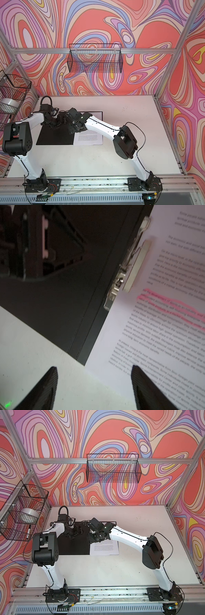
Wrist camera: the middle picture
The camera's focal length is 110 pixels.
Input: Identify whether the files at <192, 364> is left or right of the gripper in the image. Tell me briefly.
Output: My answer: right.
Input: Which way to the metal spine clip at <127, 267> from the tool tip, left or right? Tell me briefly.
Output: Right, I think.
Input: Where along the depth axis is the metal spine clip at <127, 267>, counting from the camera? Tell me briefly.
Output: Depth: 184 mm.
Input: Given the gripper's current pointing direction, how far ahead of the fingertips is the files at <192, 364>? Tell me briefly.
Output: 47 mm along the approach axis.
